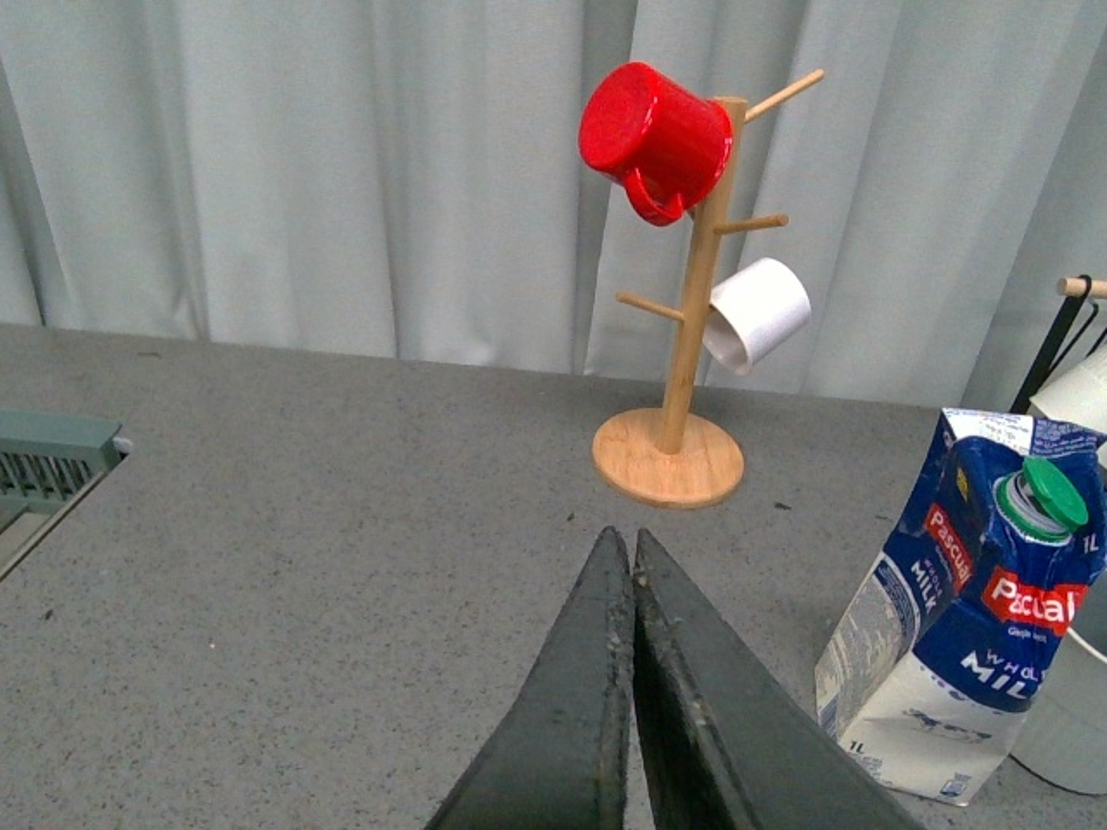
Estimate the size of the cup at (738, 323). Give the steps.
Physical size ≈ 9.4 cm
Edge pixels: (707, 350), (794, 275)
Size in the image = √((794 − 707)² + (350 − 275)²) = 115 px
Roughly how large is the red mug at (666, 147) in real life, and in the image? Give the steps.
Physical size ≈ 9.3 cm
Edge pixels: (601, 83), (710, 189)
Size in the image = √((710 − 601)² + (189 − 83)²) = 152 px
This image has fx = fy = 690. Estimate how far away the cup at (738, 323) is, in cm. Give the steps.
Depth = focal length × physical size / size in the image = 690 × 9.4 / 115 = 56.4 cm
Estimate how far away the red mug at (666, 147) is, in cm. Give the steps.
Depth = focal length × physical size / size in the image = 690 × 9.3 / 152 = 42.2 cm
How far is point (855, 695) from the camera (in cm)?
36.2
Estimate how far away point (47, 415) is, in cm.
59.6
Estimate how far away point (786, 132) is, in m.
0.564
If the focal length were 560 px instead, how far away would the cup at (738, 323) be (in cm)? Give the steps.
Depth = focal length × physical size / size in the image = 560 × 9.4 / 115 = 45.8 cm
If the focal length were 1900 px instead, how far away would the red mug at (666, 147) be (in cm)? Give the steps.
Depth = focal length × physical size / size in the image = 1900 × 9.3 / 152 = 116.2 cm
